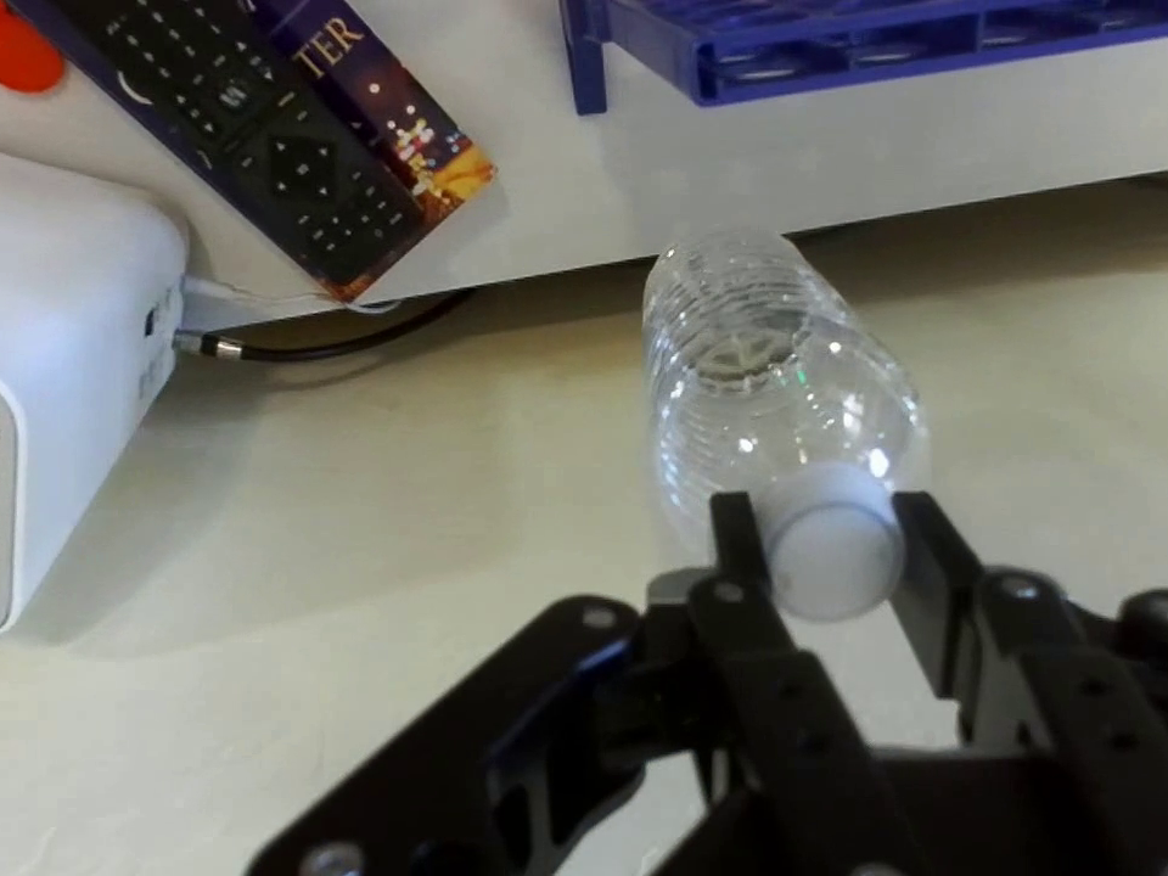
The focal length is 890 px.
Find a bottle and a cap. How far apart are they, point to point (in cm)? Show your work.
Bottle: at (787, 421), depth ~ 19.1 cm
Cap: at (831, 531), depth ~ 15.9 cm
Offset in the image plane ~ 2.1 cm
Depth offset = 19.1 - 15.9 = 3.2 cm
Distance = sqrt(offset in the image plane**2 + depth offset**2) = sqrt(2.1**2 + 3.2**2) = 3.8 cm
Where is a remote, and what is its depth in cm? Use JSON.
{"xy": [181, 59], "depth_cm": 36.5}
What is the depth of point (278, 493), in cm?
42.0
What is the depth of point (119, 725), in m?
0.30
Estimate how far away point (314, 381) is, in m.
0.52
